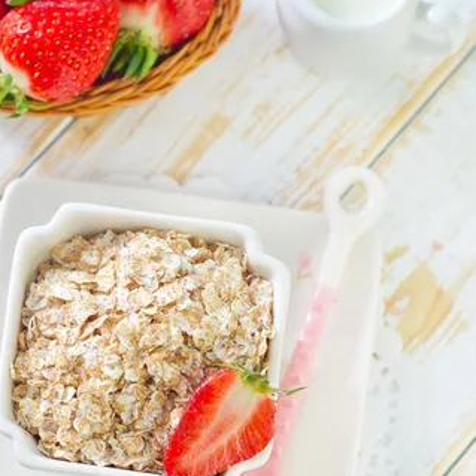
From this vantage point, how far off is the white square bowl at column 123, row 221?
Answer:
0.53 metres
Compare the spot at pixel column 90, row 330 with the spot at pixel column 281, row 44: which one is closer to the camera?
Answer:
the spot at pixel column 90, row 330
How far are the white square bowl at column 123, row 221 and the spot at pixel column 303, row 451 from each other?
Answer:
0.10 metres
